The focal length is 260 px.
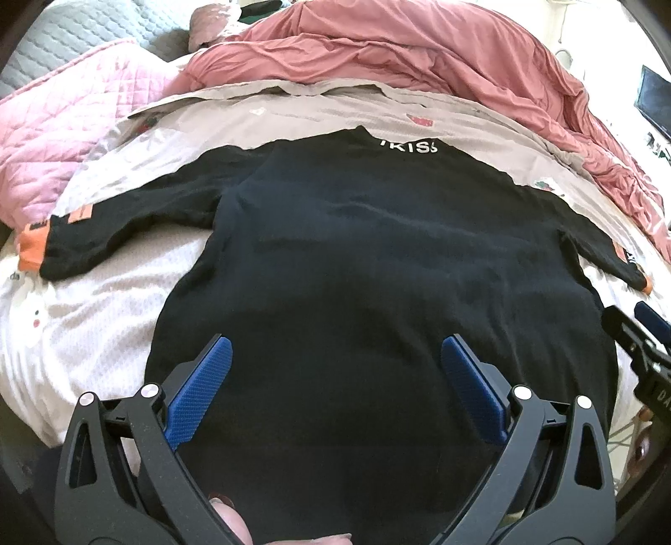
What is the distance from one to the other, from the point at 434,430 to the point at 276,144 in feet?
1.152

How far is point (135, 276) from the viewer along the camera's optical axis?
17.2 cm

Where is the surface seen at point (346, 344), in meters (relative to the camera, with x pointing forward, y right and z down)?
(0.152, 0.007, 0.047)

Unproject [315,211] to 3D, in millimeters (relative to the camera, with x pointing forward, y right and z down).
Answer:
(228, -17, -50)

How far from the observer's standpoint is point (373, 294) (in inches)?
6.86

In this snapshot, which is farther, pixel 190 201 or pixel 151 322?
pixel 190 201

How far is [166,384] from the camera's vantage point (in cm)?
7.0

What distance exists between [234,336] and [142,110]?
0.543 meters

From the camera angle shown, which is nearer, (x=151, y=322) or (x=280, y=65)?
(x=151, y=322)

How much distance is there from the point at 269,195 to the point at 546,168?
1.868ft

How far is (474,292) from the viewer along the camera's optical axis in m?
0.179

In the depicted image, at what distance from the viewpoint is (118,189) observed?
0.867 feet

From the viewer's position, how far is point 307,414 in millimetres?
125

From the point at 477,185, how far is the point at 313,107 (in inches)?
13.04

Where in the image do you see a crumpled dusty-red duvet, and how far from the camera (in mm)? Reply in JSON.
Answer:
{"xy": [419, 55], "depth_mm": 476}

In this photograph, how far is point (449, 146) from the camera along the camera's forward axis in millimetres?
347

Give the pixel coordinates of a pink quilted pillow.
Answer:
[63, 125]

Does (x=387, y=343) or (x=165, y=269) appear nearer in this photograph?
(x=387, y=343)

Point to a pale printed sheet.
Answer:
(84, 335)

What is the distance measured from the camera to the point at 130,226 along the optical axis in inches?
7.36
